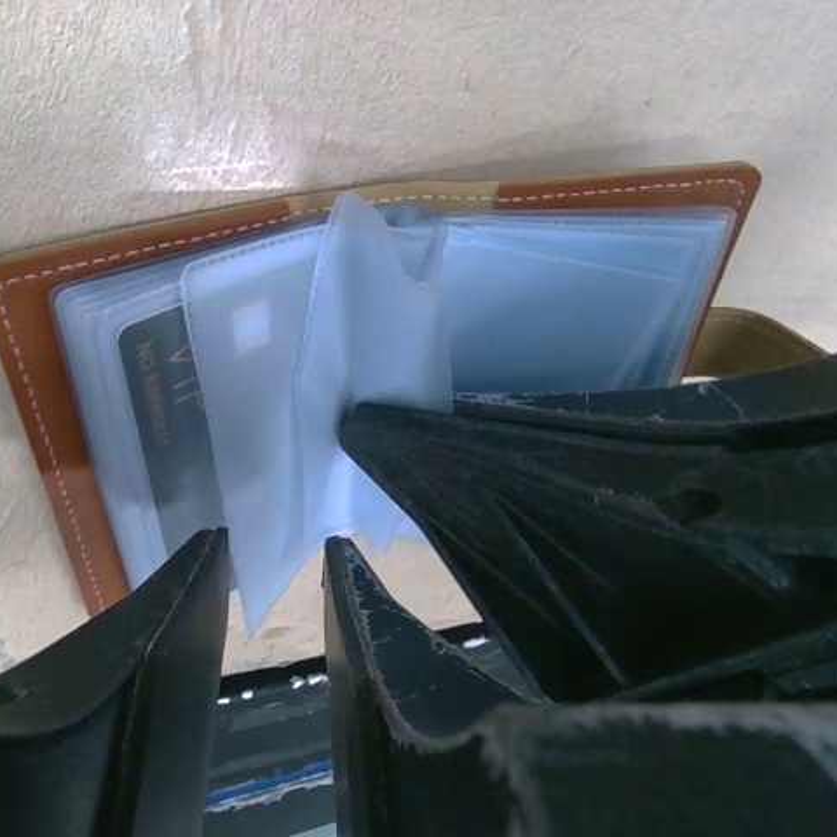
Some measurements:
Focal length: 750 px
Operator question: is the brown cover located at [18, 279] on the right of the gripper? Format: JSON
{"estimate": false}
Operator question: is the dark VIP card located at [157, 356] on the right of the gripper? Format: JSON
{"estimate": false}
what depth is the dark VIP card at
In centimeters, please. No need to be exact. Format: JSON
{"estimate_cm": 14}
